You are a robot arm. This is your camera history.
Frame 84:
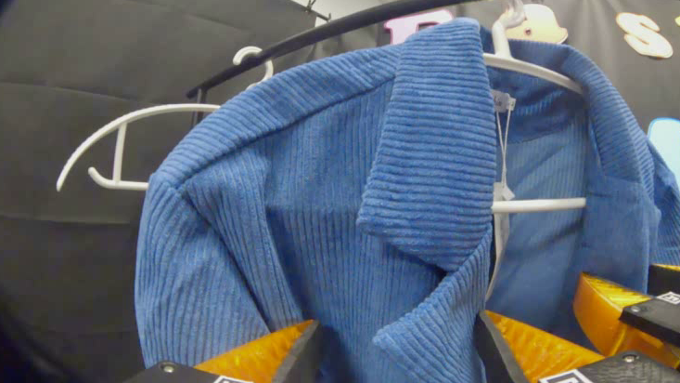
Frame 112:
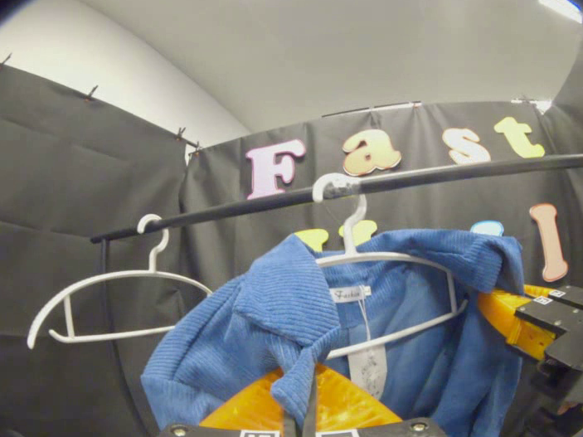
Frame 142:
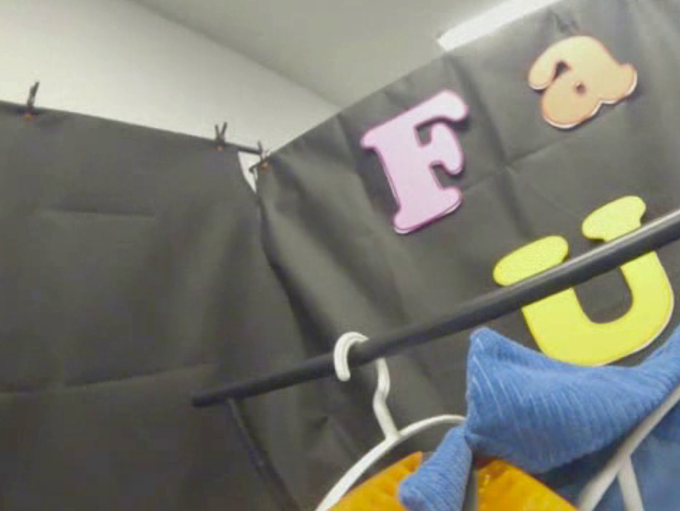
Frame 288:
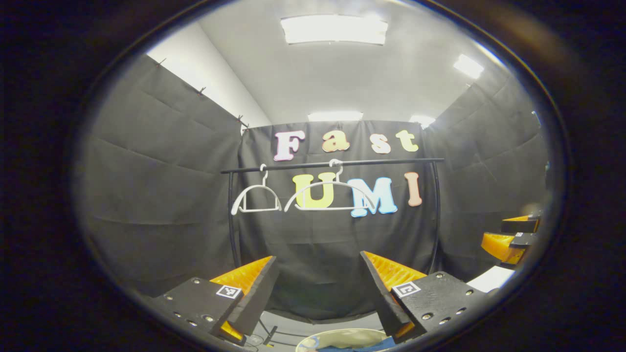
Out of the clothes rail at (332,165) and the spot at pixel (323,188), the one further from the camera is the spot at pixel (323,188).
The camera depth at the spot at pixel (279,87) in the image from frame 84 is 5.6 in.
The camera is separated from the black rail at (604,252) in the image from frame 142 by 9.4 in.
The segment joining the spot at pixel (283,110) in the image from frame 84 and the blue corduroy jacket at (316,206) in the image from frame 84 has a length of 2.2 in.
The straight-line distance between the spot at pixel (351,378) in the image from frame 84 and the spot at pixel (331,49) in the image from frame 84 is 50.7 in.
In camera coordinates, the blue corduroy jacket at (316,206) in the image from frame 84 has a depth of 5.4 in.
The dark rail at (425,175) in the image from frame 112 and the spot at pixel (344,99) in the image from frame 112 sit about 97.7 in from each other.
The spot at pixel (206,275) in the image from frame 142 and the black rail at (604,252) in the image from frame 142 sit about 37.3 in from each other.
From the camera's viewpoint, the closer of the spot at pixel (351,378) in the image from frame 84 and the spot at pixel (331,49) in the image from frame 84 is the spot at pixel (351,378) in the image from frame 84.
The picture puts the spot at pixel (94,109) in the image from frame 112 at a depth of 34.3 in.
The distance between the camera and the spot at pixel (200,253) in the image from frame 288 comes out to 28.1 in.
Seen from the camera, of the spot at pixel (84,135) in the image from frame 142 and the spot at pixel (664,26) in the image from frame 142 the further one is the spot at pixel (84,135) in the image from frame 142.
